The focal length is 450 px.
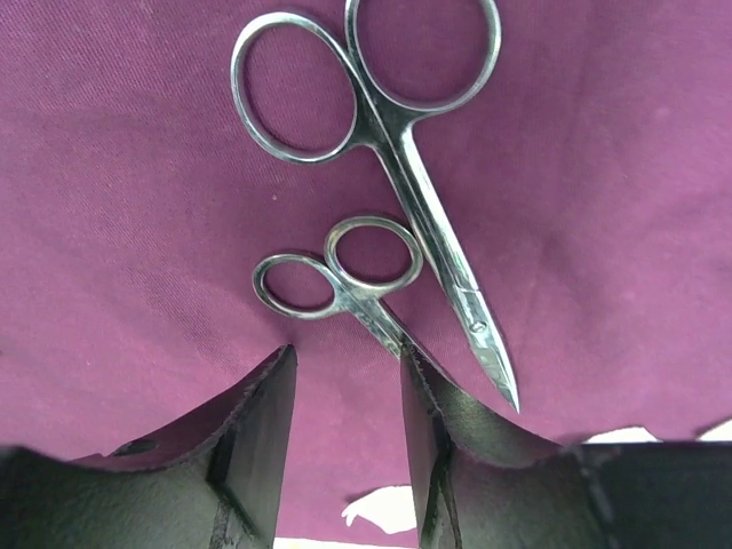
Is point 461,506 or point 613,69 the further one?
point 613,69

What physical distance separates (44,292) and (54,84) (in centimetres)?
7.4

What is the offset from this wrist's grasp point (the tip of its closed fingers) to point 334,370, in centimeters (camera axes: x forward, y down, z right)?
(1.6, 0.9, -0.6)

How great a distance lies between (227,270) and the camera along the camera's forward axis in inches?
5.12

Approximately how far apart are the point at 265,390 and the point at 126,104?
0.070 metres

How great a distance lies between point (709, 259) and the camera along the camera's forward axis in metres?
0.120

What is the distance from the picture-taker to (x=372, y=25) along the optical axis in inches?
3.28

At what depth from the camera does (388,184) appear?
10.8cm

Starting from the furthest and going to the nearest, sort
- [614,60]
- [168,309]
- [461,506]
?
[168,309] > [614,60] > [461,506]

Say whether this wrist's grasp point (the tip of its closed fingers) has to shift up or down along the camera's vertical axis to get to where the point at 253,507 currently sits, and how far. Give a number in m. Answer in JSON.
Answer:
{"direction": "down", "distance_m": 0.023}

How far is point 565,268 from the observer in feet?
0.409

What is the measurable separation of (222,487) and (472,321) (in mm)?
90

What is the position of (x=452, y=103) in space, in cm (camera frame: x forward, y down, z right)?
(9.2, -3.6, 1.6)

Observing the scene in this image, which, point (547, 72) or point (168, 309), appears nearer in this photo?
point (547, 72)

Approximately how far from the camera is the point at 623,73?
3.45 inches

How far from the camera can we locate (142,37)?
86mm

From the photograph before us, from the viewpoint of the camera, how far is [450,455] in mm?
70

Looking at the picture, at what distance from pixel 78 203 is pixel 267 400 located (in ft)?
0.233

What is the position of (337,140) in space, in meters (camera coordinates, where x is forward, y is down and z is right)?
(0.100, -0.031, -0.008)

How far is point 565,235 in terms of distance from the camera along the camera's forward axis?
0.116 meters

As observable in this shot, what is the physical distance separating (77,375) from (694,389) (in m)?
0.236

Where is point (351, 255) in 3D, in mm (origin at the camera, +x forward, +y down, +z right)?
(125, -6, -6)

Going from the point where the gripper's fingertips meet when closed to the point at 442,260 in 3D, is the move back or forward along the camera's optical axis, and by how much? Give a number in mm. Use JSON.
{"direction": "back", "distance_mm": 25}

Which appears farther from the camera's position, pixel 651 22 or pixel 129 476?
pixel 651 22

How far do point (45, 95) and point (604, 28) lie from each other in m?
0.114

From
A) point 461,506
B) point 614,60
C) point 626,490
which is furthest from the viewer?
point 614,60

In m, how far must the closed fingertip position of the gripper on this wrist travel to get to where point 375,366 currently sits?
0.018
